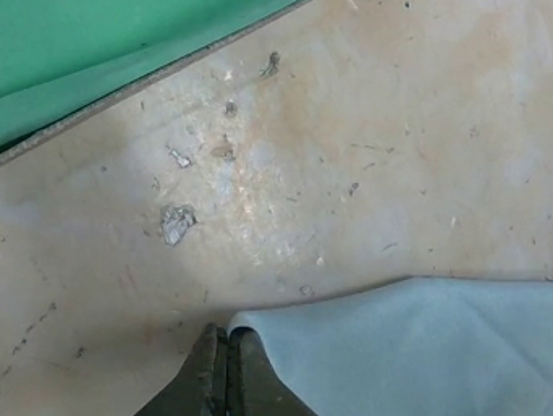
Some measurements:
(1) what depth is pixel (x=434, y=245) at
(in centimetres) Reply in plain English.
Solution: Relative to the camera, pixel (x=434, y=245) sits at a depth of 17.8 centimetres.
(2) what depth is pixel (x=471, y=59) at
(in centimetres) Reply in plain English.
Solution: Relative to the camera, pixel (x=471, y=59) sits at a depth of 17.8 centimetres.
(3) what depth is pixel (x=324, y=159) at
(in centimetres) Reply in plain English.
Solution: Relative to the camera, pixel (x=324, y=159) sits at a depth of 16.0 centimetres.
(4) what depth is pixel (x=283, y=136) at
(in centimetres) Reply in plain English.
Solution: Relative to the camera, pixel (x=283, y=136) sits at a depth of 15.4 centimetres.
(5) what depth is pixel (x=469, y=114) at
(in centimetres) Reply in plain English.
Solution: Relative to the camera, pixel (x=469, y=114) sits at a depth of 18.0 centimetres.
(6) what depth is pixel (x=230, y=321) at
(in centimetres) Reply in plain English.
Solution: Relative to the camera, pixel (x=230, y=321) sits at a depth of 15.1 centimetres.
